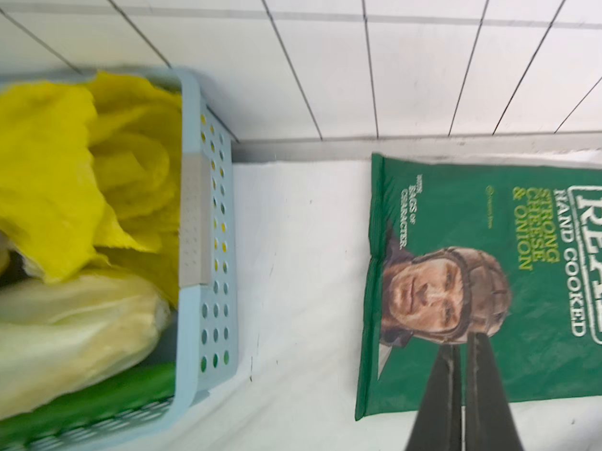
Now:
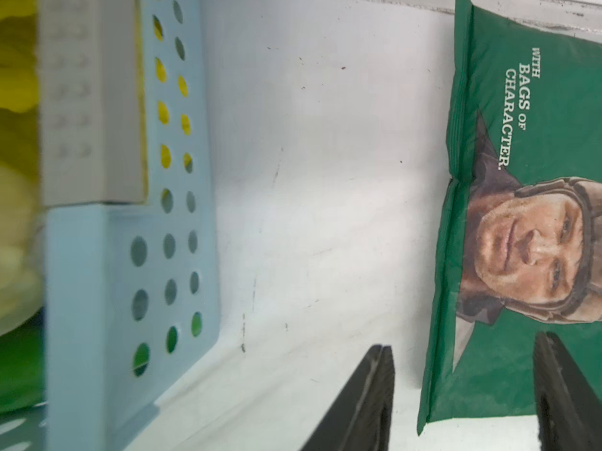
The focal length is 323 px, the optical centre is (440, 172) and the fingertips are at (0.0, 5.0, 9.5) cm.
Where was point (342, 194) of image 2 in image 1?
[310, 276]
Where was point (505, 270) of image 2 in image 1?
[411, 311]
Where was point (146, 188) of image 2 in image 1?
[210, 280]
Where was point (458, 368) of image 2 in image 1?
[382, 377]
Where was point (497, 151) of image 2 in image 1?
[398, 238]
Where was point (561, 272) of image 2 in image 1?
[450, 309]
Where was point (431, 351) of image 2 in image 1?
[363, 367]
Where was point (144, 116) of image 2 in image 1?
[210, 247]
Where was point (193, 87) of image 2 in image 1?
[228, 227]
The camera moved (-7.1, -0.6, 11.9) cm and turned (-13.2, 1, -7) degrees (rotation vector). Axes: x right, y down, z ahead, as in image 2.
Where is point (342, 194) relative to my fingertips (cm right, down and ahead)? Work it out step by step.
Same point in image 1: (310, 276)
Lens distortion: small
Corrected for the turn = (310, 276) rotated by (13.2, -1, 7) degrees = (302, 183)
Shift in x = 302 - 342 = -40 px
Pixels from centre = 302 - 440 = -138 px
Depth = (focal length * move right - pixels from centre * move ahead) / shift = (323 * (-7.1) - (-138) * 11.9) / (-40) = (-2293.3 - (-1642.2)) / (-40) = -651.1 / (-40) = 16.3 cm
Right of the camera = (x - centre x) * depth / focal length = (342 - 440) * 16.3 / 323 = -4.9 cm
Down from the camera = (y - centre y) * depth / focal length = (194 - 172) * 16.3 / 323 = 1.1 cm
Offset = (right, down, depth) - fingertips = (-4.9, 1.1, 16.3) - (0.0, 5.0, 9.5) = (-4.9, -3.9, 6.8) cm
Is that point where the fingertips would close? no
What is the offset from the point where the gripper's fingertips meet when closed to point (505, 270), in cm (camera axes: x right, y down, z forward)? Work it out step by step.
Same point in image 1: (411, 311)
Lens distortion: small
Corrected for the turn = (411, 311) rotated by (13.2, -1, 7) degrees = (396, 225)
Shift in x = 396 - 505 = -109 px
Pixels from centre = 396 - 440 = -44 px
Depth = (focal length * move right - pixels from centre * move ahead) / shift = (323 * (-7.1) - (-44) * 11.9) / (-109) = (-2293.3 - (-523.6)) / (-109) = -1769.7 / (-109) = 16.2 cm
Right of the camera ~ 3.2 cm
Down from the camera ~ 4.6 cm
Offset = (right, down, depth) - fingertips = (3.2, 4.6, 16.2) - (0.0, 5.0, 9.5) = (3.2, -0.4, 6.7) cm
Is that point where the fingertips would close? no
